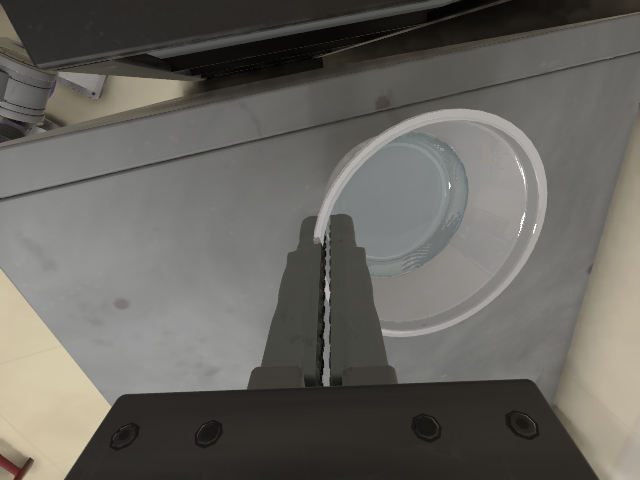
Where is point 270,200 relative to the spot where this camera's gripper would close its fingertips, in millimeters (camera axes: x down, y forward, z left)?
(-20, 34, 36)

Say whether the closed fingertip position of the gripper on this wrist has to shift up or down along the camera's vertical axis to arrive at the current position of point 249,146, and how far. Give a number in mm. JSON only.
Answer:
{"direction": "up", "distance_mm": 49}

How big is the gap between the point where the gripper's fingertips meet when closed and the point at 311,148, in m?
0.06

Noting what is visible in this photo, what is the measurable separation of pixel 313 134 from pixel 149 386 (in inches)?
8.76

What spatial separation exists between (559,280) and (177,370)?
0.36m

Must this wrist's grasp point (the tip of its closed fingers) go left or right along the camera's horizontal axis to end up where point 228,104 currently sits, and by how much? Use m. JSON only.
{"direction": "left", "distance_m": 0.054}

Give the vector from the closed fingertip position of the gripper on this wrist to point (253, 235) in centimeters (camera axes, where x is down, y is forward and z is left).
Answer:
(0.3, 4.1, 4.8)

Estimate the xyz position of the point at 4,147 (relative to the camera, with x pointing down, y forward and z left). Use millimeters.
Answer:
(-46, 156, 156)

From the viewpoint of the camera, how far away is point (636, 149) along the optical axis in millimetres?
253

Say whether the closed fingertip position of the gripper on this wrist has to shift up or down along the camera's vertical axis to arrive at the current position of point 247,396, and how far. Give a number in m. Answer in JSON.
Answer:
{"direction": "down", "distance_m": 0.036}

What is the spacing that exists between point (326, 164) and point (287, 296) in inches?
4.66

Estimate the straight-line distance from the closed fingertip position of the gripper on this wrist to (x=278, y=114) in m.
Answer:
0.07

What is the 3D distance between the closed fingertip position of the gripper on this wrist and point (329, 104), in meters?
0.08

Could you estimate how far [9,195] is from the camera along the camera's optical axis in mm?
166

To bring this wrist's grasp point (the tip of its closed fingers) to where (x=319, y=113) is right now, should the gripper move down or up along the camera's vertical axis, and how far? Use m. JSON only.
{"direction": "up", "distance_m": 0.069}

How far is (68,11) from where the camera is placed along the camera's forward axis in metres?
0.15

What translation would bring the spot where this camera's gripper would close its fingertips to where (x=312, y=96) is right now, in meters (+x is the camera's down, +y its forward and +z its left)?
(-0.077, 0.013, 0.009)

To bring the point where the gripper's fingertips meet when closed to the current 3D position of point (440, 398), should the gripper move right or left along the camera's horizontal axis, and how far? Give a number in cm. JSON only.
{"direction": "right", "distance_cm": 1.7}

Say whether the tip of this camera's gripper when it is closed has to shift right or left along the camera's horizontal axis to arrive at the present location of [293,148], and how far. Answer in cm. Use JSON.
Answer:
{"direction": "left", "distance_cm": 2.0}

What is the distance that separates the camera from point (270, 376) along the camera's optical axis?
0.07 meters
